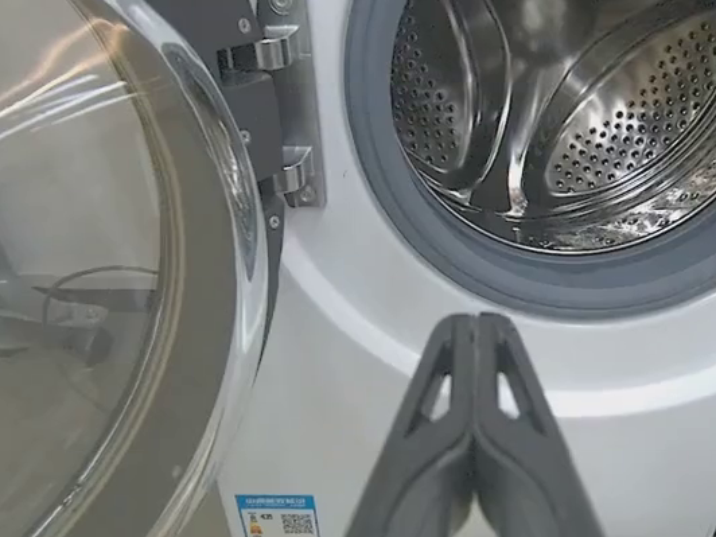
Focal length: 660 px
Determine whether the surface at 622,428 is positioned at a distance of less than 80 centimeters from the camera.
yes
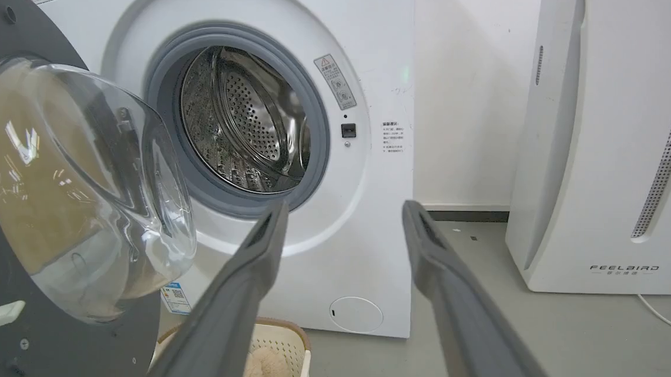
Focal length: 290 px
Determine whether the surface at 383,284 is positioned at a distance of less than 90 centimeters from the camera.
yes
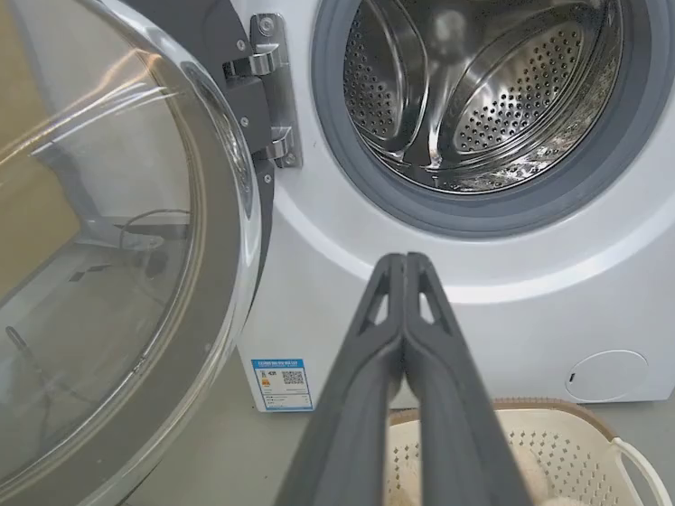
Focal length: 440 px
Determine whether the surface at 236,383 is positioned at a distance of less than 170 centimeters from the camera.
yes
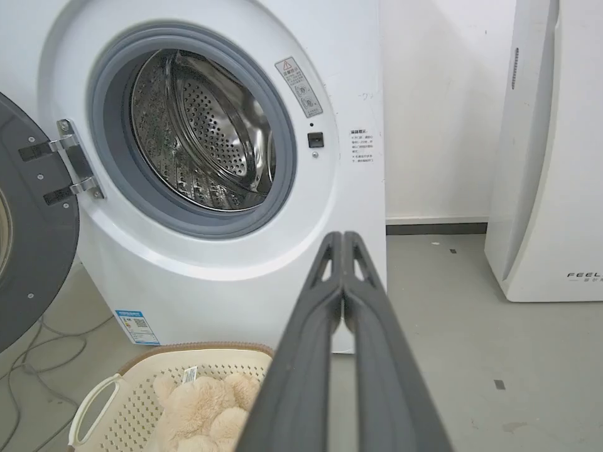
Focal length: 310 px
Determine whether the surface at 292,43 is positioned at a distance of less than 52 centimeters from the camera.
yes
